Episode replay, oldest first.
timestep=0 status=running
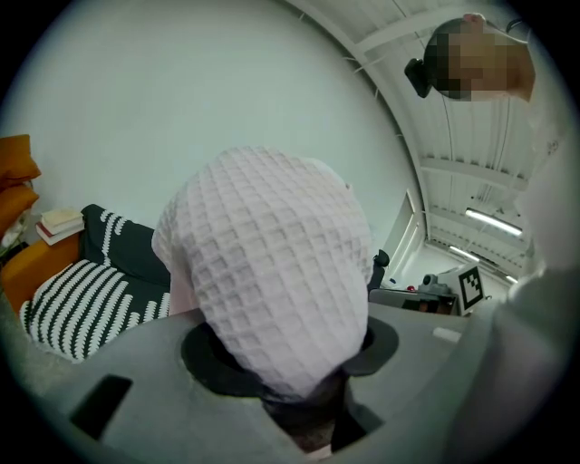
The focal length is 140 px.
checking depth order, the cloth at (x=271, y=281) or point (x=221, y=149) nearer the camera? The cloth at (x=271, y=281)
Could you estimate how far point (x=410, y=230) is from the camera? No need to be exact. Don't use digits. Three hundred twenty-four centimetres
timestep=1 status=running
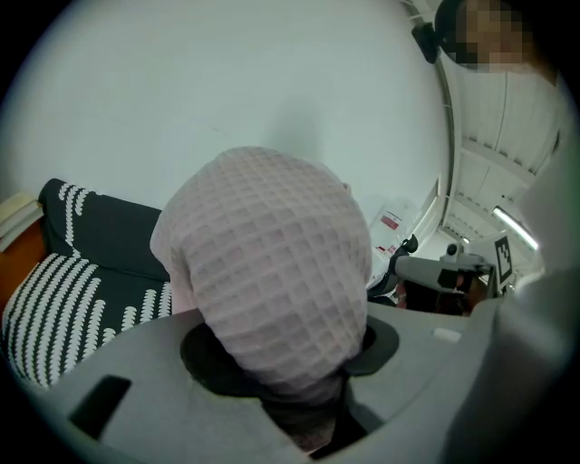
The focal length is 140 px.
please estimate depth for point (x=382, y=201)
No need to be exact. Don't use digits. One hundred six centimetres
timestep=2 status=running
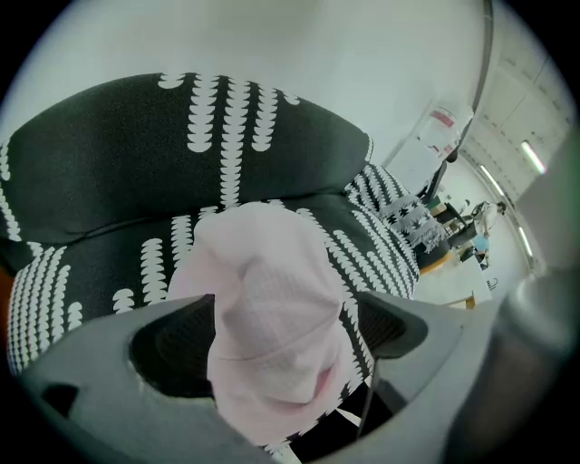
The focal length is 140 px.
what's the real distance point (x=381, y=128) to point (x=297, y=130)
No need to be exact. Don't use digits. Fifty-eight centimetres
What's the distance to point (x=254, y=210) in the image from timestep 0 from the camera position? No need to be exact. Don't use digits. Seven centimetres
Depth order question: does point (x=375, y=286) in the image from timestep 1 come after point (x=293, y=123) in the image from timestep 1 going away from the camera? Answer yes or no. Yes
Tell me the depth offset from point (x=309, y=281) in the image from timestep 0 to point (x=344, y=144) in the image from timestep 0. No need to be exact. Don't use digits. One hundred two centimetres
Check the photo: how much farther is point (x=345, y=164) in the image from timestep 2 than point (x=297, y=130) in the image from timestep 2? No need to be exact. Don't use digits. Nineteen centimetres
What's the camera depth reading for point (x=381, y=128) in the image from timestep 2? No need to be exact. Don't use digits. Fifty-four centimetres
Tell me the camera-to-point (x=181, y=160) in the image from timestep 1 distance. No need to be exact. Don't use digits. Thirty-eight centimetres
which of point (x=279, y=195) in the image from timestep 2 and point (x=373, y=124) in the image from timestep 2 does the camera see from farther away Point (x=373, y=124) in the image from timestep 2
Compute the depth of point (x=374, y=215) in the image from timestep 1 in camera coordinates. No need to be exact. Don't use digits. One hundred thirteen centimetres
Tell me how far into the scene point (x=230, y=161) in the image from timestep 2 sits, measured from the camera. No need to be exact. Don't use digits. Twenty-eight centimetres
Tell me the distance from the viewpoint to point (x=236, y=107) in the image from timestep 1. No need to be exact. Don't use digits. Thirty-seven centimetres
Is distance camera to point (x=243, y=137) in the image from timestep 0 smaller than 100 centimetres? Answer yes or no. Yes
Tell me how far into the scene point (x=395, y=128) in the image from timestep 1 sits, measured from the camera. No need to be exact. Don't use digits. Sixty-eight centimetres
